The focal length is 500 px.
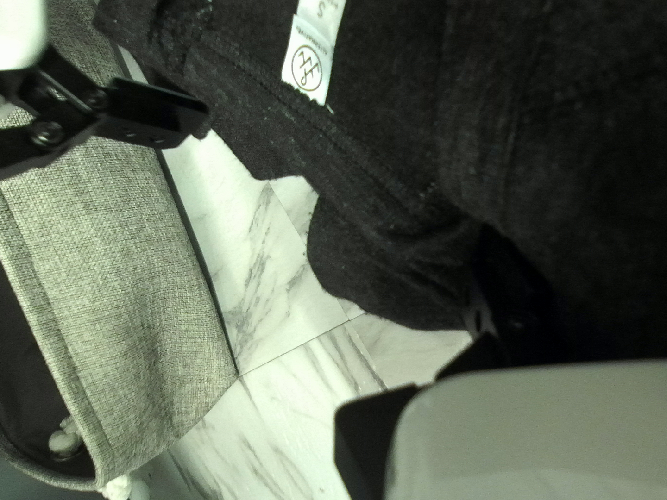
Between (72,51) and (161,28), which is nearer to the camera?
(161,28)

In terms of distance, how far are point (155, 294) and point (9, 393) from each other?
0.211m

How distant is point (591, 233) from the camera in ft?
0.341

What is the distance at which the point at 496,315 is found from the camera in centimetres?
11.4

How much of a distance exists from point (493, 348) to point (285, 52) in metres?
0.116

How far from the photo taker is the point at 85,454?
377mm

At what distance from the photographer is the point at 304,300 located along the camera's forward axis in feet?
0.996

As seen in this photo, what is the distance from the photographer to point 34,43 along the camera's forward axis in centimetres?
16.2

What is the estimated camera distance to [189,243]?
13.49 inches

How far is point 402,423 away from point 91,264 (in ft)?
0.865

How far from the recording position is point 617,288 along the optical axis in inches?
4.07

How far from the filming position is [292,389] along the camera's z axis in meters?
0.337

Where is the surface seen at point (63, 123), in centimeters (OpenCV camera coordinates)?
(-9.1, -4.3, 16.8)

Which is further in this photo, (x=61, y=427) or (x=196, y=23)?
(x=61, y=427)

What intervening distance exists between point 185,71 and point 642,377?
181mm

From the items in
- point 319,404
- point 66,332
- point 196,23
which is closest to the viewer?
point 196,23

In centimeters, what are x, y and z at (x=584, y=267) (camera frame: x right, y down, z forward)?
(5.4, 0.4, 10.7)

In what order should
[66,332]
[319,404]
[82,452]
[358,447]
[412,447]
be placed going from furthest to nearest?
1. [82,452]
2. [319,404]
3. [66,332]
4. [358,447]
5. [412,447]

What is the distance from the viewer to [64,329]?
285 mm

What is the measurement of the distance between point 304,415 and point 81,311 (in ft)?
0.511

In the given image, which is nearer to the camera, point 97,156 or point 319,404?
point 97,156

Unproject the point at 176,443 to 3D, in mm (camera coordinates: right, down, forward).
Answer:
(-149, 184, 468)

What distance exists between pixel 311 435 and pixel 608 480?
299 mm
